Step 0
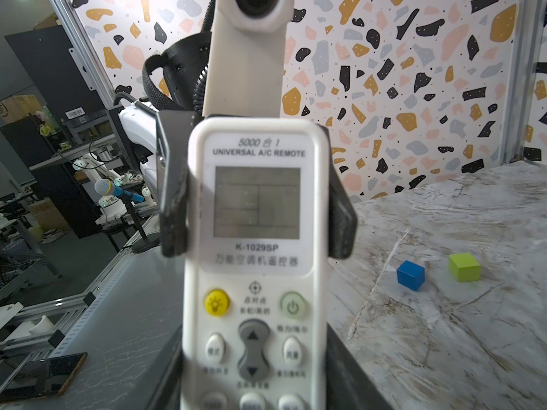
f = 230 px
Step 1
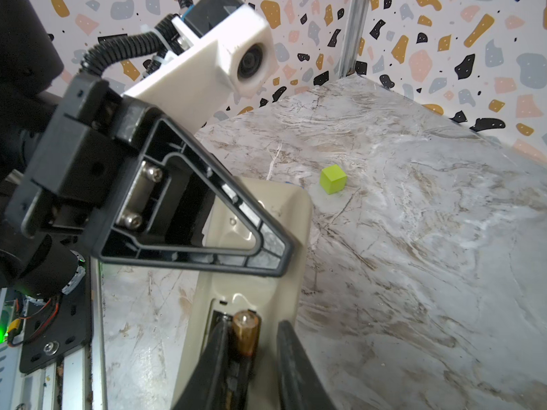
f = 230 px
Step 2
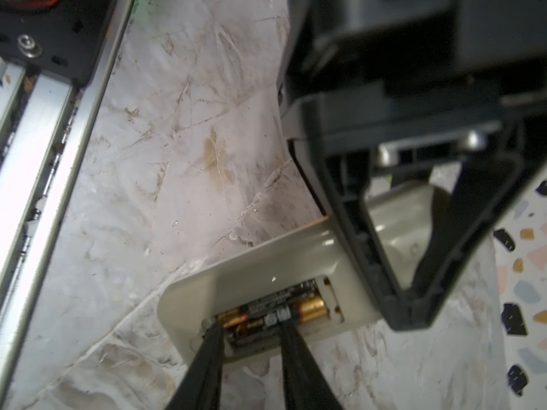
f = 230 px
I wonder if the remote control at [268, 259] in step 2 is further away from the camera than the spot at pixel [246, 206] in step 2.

no

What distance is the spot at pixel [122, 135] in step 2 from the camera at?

188 millimeters

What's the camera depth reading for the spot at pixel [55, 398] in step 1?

225 millimeters

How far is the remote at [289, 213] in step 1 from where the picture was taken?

105 millimeters

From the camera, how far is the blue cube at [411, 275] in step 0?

409 millimeters

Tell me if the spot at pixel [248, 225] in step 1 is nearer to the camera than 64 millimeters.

no

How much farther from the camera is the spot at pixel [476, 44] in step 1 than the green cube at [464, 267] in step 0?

76 millimeters

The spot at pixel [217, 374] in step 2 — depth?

74 millimeters

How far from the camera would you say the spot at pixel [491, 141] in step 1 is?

477 millimeters

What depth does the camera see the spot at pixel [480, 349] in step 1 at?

261 millimeters

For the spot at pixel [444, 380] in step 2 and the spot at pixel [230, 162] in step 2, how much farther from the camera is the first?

130 millimeters

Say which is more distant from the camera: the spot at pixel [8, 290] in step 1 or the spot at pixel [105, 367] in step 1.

the spot at pixel [8, 290] in step 1

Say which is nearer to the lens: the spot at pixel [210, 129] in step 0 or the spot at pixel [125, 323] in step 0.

the spot at pixel [210, 129] in step 0

